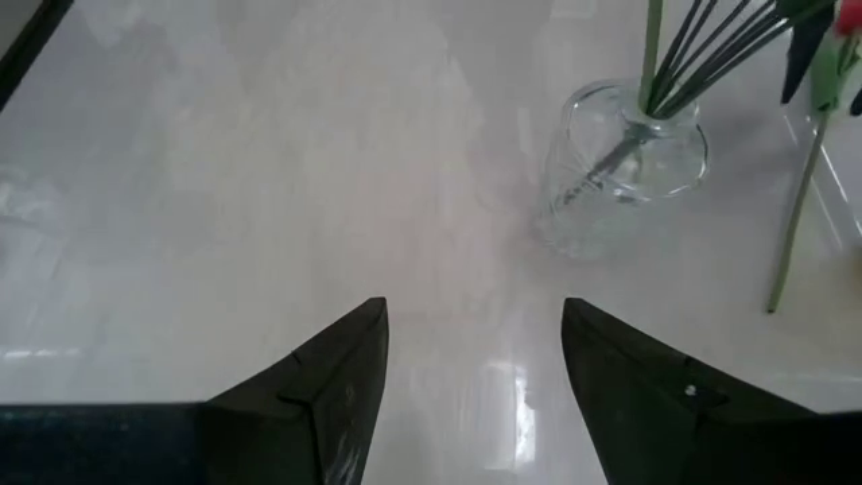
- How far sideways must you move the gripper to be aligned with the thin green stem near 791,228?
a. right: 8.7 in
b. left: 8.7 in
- a
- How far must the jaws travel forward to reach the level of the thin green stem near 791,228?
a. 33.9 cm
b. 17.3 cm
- b
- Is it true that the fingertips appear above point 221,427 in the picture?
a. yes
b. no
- a
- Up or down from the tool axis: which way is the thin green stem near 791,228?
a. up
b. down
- b
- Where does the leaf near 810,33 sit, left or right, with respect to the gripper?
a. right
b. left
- a
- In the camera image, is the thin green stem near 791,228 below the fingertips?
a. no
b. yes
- a
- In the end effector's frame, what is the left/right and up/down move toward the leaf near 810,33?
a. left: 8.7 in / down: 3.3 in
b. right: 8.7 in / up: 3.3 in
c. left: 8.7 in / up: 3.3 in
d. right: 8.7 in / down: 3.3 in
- b
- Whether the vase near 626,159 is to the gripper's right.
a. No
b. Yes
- b
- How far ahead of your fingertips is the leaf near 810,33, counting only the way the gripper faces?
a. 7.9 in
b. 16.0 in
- a
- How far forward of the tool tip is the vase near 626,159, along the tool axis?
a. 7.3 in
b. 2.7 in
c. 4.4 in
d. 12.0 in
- b
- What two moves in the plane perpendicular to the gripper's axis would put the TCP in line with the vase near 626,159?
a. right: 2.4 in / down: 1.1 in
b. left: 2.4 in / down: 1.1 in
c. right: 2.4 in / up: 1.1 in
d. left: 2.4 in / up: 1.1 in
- c
